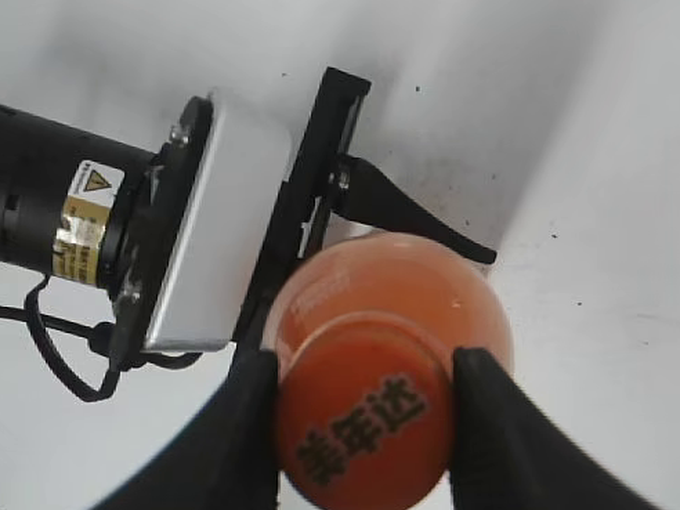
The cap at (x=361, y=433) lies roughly 0.015 m from the fingertips.
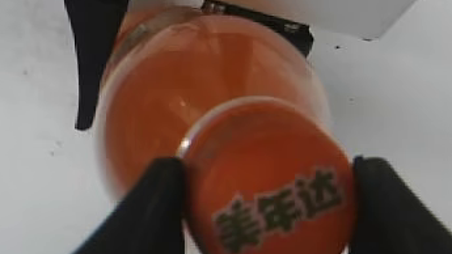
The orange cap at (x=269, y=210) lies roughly 0.018 m from the fingertips.
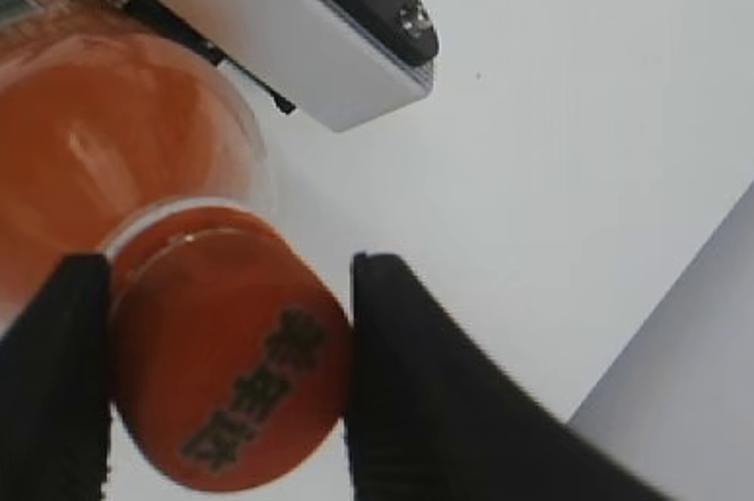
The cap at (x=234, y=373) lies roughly 0.015 m from the fingertips.
